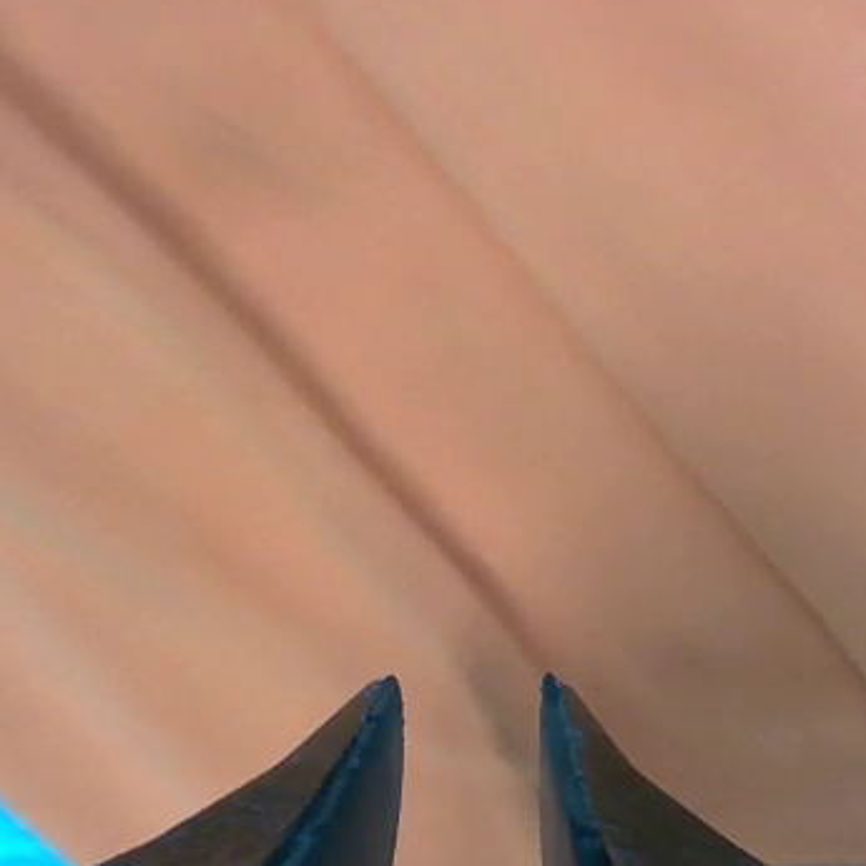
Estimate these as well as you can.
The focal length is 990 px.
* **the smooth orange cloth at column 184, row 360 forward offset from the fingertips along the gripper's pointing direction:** 4.6 cm
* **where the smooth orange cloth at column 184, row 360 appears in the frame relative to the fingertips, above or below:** above
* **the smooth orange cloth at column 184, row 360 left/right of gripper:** left
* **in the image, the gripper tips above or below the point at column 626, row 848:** above
